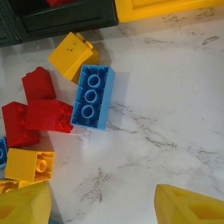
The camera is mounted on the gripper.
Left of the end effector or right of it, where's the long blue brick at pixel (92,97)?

left

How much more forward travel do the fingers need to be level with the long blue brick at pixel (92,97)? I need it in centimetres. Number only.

12.1

